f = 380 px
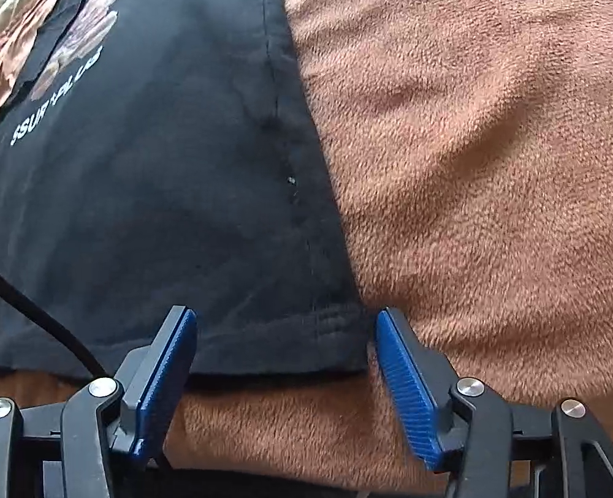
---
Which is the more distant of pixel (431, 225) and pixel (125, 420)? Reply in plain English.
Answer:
Of the two, pixel (431, 225) and pixel (125, 420), the farther is pixel (431, 225).
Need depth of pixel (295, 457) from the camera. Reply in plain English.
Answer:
Relative to the camera, pixel (295, 457) sits at a depth of 15.6 centimeters.
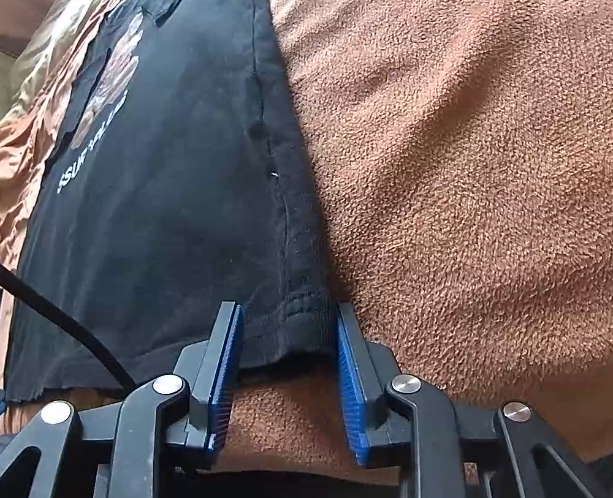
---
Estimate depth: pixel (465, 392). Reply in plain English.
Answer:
In camera coordinates, pixel (465, 392) has a depth of 10.7 centimeters.
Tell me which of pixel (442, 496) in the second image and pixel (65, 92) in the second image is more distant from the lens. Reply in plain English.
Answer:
Measured from the camera, the farther of pixel (442, 496) in the second image and pixel (65, 92) in the second image is pixel (65, 92) in the second image.
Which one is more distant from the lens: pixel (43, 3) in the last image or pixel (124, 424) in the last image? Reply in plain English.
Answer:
Of pixel (43, 3) in the last image and pixel (124, 424) in the last image, the one sitting further away is pixel (43, 3) in the last image.
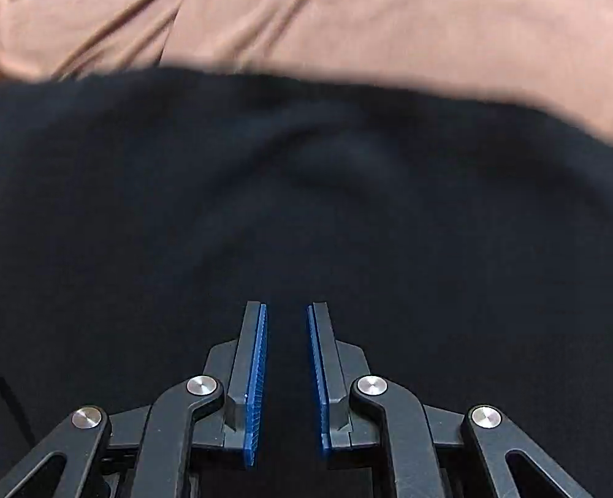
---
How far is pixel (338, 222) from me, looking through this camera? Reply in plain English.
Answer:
The camera is separated from pixel (338, 222) by 17.5 centimeters.
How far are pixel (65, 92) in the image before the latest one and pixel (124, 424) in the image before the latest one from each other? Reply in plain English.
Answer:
distance from pixel (65, 92) in the image before the latest one to pixel (124, 424) in the image before the latest one is roughly 89.3 centimeters
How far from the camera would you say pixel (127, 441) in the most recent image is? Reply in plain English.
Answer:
The distance from the camera to pixel (127, 441) in the most recent image comes out to 6.5 centimeters.
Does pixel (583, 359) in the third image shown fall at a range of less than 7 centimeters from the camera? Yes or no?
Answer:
no
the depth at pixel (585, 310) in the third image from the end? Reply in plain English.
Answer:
The distance between the lens and pixel (585, 310) in the third image from the end is 12.0 centimeters.
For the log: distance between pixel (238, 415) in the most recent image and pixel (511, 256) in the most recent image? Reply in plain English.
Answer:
The straight-line distance between pixel (238, 415) in the most recent image and pixel (511, 256) in the most recent image is 14.2 centimeters.
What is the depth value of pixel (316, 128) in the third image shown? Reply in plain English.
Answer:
The depth of pixel (316, 128) in the third image shown is 19.5 centimeters.
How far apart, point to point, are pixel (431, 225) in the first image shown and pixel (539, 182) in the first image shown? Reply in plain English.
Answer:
Measured in 3D, the distance from pixel (431, 225) in the first image shown to pixel (539, 182) in the first image shown is 5.1 centimeters.
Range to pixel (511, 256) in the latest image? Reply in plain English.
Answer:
Measured from the camera, pixel (511, 256) in the latest image is 16.3 centimeters away.
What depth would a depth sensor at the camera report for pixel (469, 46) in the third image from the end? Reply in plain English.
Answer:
Pixel (469, 46) in the third image from the end lies at roughly 17.4 centimeters from the camera.
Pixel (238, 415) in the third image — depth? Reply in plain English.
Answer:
In camera coordinates, pixel (238, 415) in the third image has a depth of 7.5 centimeters.
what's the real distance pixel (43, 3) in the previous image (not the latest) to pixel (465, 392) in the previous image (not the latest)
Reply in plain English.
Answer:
The real-world distance between pixel (43, 3) in the previous image (not the latest) and pixel (465, 392) in the previous image (not the latest) is approximately 195.2 centimeters.
